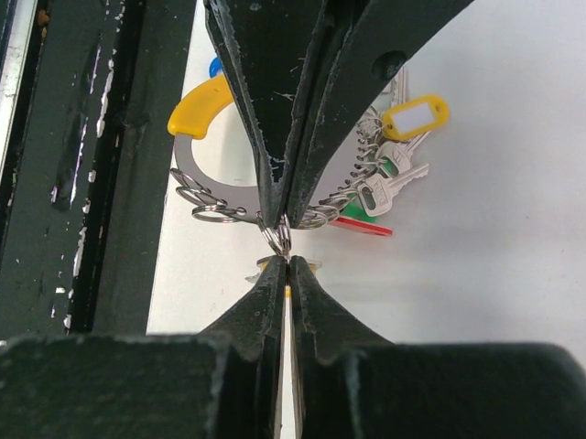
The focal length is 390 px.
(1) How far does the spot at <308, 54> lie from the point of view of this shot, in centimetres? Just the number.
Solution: 8.3
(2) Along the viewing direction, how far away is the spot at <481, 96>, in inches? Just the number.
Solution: 10.4
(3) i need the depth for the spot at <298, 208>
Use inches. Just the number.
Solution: 5.3
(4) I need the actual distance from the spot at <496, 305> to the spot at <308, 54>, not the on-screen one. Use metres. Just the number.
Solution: 0.228
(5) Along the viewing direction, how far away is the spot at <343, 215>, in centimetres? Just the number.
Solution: 24.1
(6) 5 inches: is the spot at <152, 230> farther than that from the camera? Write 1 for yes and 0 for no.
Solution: 1
